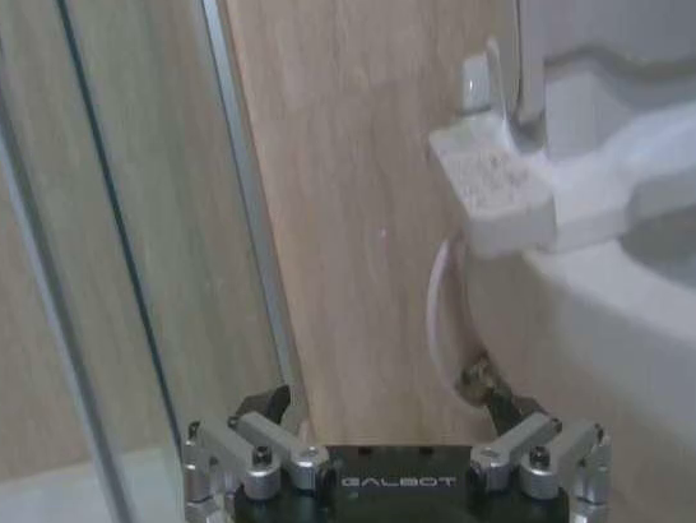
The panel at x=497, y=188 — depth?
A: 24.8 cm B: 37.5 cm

B

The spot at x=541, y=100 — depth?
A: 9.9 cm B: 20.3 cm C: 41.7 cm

C

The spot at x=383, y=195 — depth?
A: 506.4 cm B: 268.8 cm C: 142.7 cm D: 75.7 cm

D

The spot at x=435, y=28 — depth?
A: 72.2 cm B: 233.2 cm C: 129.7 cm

A

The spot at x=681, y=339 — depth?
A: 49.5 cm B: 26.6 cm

B

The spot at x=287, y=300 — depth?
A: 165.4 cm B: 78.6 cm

B

